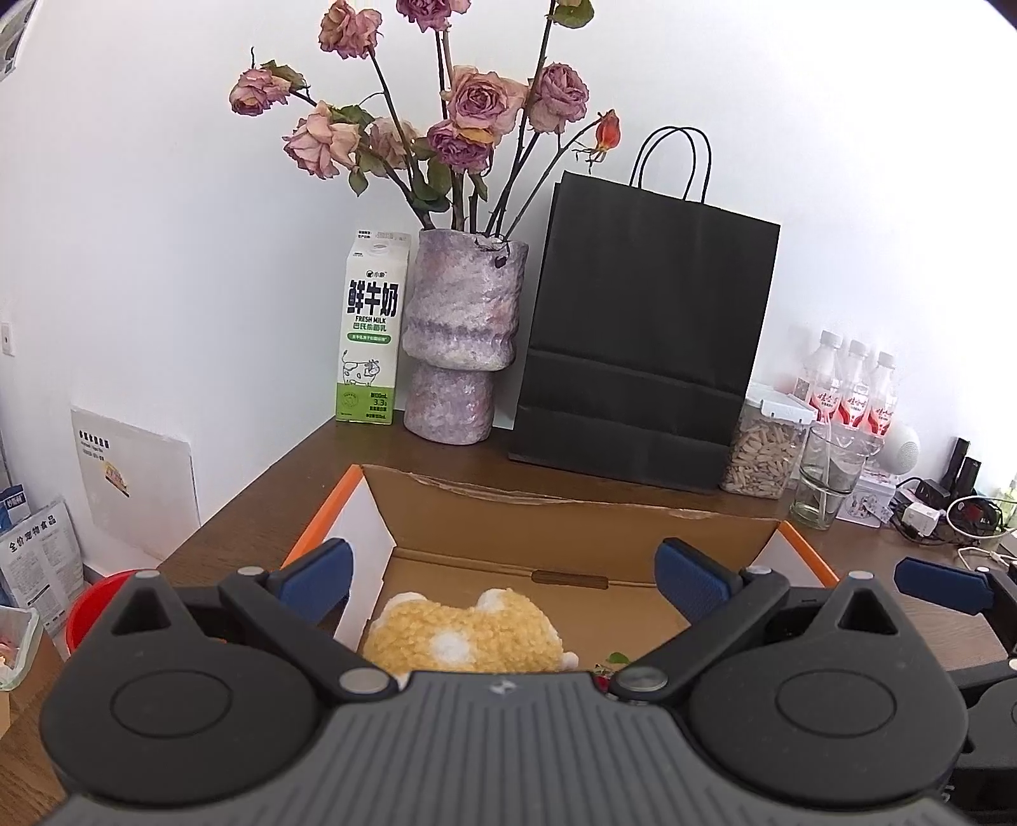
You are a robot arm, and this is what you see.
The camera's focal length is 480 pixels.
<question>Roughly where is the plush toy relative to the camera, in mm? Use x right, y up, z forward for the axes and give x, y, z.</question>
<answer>-1, -100, 212</answer>
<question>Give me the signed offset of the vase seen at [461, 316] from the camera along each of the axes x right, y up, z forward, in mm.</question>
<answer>-46, 113, 487</answer>
